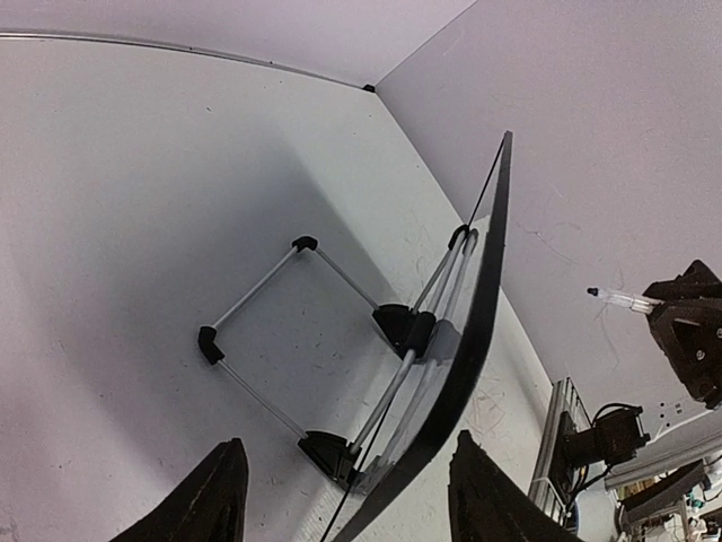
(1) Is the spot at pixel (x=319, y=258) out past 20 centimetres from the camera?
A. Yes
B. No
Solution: A
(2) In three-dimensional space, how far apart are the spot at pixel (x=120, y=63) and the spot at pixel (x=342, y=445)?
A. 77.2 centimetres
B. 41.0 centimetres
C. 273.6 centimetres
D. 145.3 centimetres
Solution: B
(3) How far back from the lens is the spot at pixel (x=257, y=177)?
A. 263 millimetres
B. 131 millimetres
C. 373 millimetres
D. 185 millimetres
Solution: C
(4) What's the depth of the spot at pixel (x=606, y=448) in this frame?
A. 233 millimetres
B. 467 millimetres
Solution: B
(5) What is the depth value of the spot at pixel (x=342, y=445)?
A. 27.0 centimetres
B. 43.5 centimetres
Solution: A
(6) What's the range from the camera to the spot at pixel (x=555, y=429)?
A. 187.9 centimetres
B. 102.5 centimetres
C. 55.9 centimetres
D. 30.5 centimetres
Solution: C
